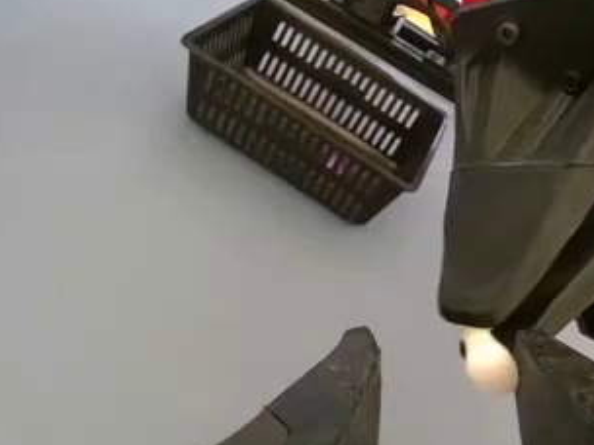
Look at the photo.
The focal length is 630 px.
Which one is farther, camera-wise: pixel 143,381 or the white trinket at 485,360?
pixel 143,381

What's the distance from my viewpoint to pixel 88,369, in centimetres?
26.1

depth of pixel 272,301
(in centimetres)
32.4

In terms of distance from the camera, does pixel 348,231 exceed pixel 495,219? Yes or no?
Yes.

